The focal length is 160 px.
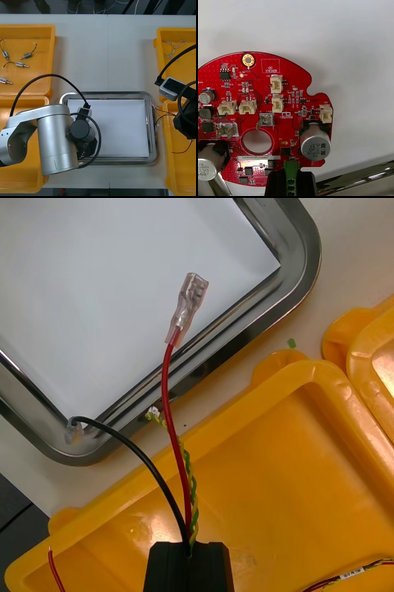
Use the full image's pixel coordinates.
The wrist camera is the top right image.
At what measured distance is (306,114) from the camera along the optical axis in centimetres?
10.2

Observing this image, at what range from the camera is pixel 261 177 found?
0.377 ft

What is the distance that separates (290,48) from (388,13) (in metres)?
0.067

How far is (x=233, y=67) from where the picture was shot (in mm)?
88

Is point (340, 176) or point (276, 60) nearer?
point (276, 60)

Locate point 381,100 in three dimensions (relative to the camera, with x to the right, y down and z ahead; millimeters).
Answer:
(67, 2, 127)

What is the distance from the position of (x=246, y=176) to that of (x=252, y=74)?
0.076m

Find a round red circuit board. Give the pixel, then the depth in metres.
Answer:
[263,113], 0.099 metres

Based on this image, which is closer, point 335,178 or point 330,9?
point 330,9

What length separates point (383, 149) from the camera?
0.145 m

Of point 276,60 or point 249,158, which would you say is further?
point 249,158

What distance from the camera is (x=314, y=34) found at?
0.104 metres

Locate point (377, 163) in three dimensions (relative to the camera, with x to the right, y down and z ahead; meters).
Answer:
(0.077, 0.062, 0.150)

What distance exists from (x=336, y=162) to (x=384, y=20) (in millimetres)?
117

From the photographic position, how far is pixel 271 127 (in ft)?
0.338

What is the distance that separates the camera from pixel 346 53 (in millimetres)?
111

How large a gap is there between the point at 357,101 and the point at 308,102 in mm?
46

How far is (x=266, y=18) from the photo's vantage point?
97 millimetres
